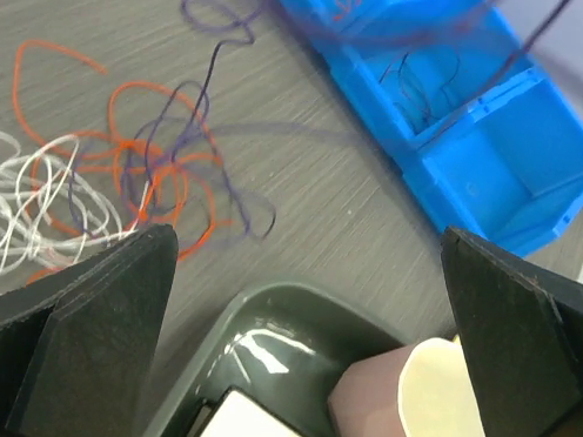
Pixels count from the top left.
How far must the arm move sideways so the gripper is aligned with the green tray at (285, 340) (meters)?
left 0.024 meters
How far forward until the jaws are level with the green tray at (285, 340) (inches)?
2.4 inches
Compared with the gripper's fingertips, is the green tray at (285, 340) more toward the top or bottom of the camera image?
bottom
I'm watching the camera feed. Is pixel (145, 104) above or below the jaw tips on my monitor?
above
